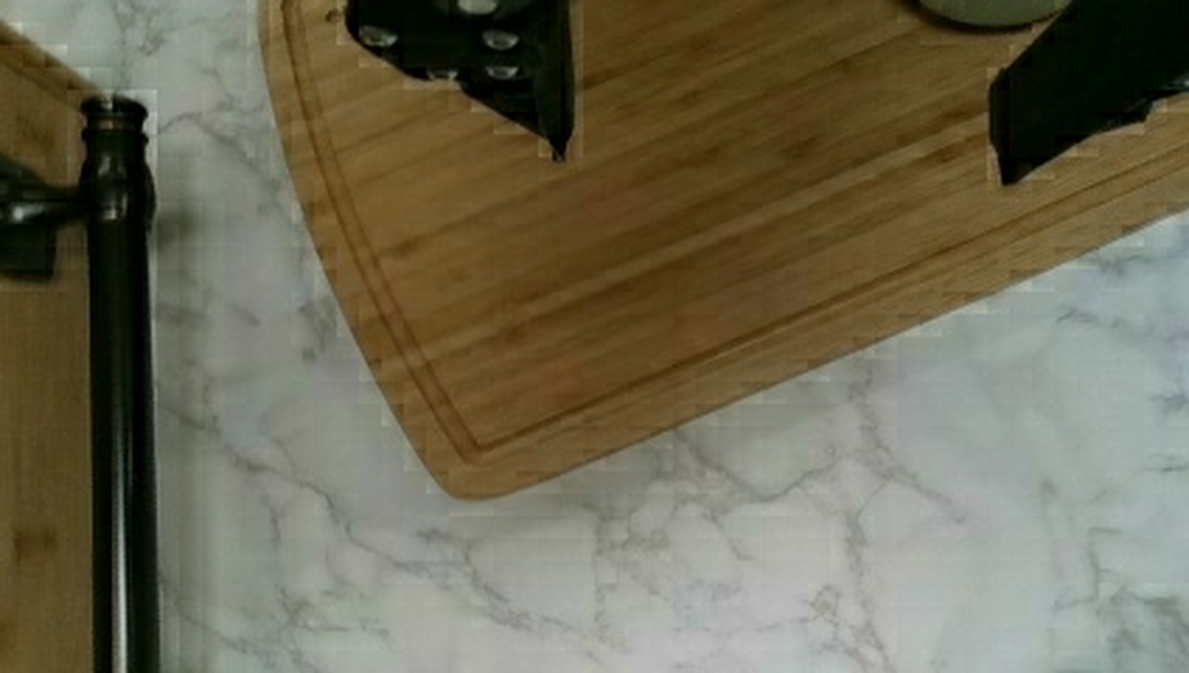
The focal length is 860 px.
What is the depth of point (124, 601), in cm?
31.0
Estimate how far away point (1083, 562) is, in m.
0.373
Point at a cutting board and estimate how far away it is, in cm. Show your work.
Pixel: (775, 217)
Edge pixels: (318, 248), (1092, 248)
Apparent size = 1092 - 318 = 774 px
Real size: about 35.8 cm
Distance from the camera = focal length * real size / apparent size = 860 * 35.8 / 774 = 39.8 cm
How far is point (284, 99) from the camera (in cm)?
43.2
